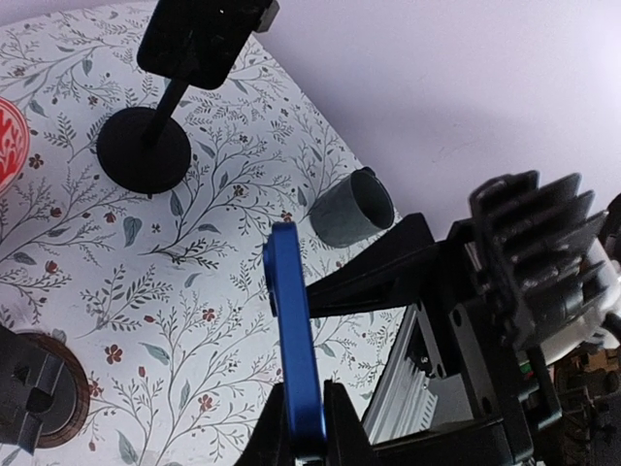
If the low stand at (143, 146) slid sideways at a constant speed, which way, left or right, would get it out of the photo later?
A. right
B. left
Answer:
A
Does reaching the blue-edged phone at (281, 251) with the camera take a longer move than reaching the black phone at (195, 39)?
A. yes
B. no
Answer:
B
